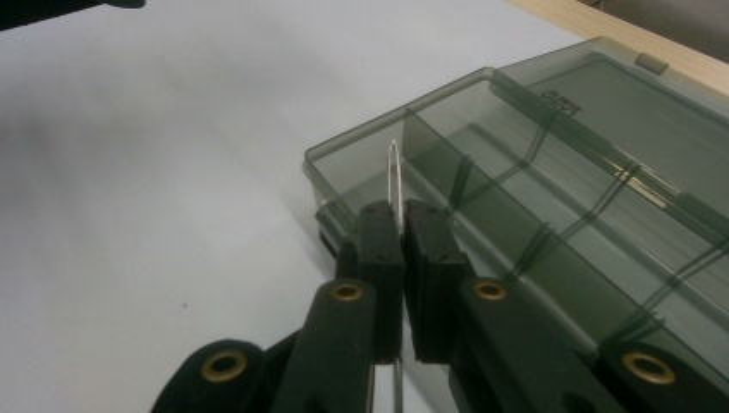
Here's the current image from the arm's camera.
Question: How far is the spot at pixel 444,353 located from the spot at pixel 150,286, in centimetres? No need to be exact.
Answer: 17 centimetres

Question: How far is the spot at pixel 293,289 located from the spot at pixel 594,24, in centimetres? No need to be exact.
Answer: 39 centimetres

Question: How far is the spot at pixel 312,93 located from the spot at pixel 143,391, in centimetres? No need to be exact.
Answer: 21 centimetres

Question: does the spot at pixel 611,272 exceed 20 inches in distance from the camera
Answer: no

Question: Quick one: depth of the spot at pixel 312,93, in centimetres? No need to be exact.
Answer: 28 centimetres

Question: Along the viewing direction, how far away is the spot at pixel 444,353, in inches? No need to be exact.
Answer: 3 inches

